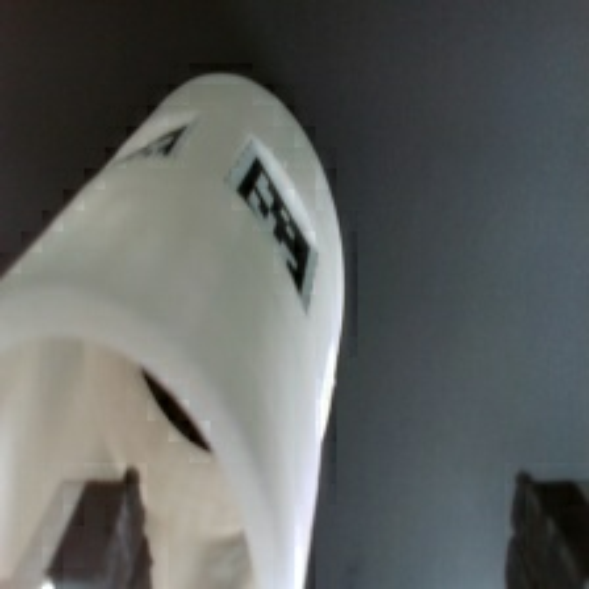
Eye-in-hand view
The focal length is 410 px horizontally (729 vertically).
* **the spot at pixel (290, 90) minus the spot at pixel (30, 464) depth:** 5.7 cm
* **the spot at pixel (67, 474) depth from viewpoint:** 10.8 cm
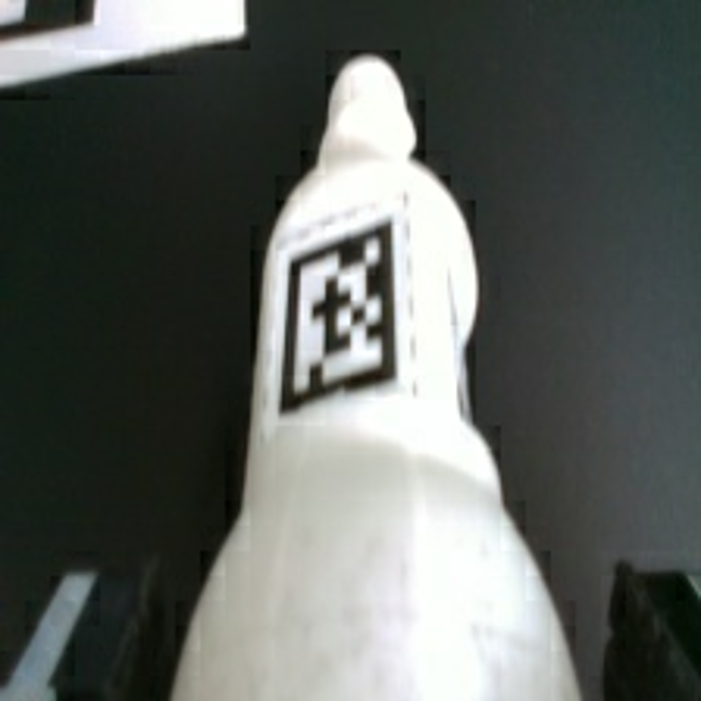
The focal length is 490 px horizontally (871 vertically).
* **the spot at pixel (176, 445) depth from viewpoint:** 12.3 cm
